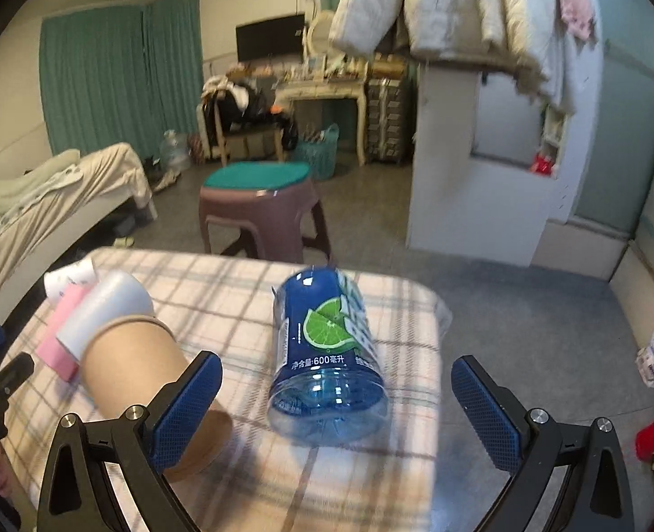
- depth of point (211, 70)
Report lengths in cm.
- 229 centimeters
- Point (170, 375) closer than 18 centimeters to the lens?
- yes
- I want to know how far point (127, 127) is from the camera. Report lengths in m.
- 2.40 meters
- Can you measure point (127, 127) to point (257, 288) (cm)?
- 361 centimeters
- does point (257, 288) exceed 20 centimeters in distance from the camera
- yes
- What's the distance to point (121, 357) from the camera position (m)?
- 0.13 meters
